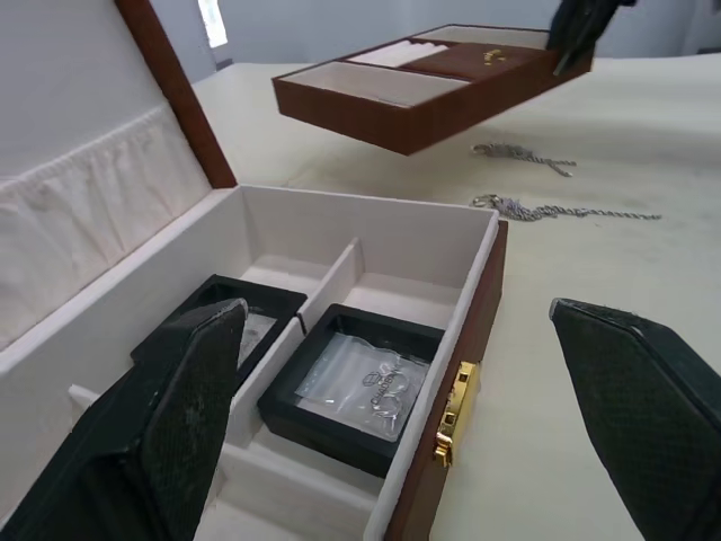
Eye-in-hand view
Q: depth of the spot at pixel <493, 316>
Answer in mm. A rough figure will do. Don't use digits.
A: two hundred thirty-three millimetres
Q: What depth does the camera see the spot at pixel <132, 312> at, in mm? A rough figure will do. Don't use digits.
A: two hundred twenty-one millimetres
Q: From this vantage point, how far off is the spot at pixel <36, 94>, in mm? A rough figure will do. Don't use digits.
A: two hundred eight millimetres
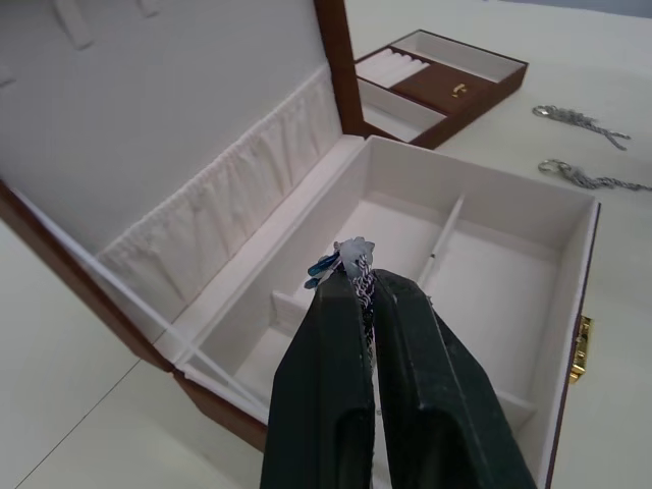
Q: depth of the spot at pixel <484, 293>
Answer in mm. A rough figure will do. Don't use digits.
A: two hundred sixty-eight millimetres
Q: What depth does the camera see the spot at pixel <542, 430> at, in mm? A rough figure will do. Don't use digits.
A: one hundred sixty-nine millimetres
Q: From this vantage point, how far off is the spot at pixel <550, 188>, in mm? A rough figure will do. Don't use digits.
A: two hundred sixty-two millimetres
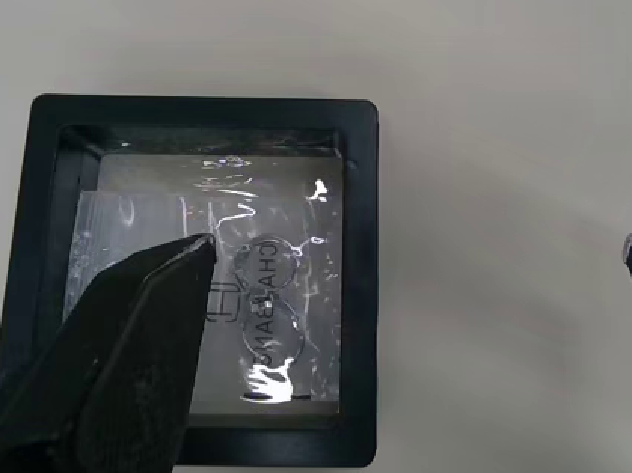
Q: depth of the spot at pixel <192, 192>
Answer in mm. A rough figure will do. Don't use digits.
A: one hundred seventeen millimetres
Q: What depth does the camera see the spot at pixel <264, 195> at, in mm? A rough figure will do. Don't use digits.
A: one hundred sixteen millimetres
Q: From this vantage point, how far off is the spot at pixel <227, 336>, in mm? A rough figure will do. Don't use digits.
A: one hundred thirteen millimetres
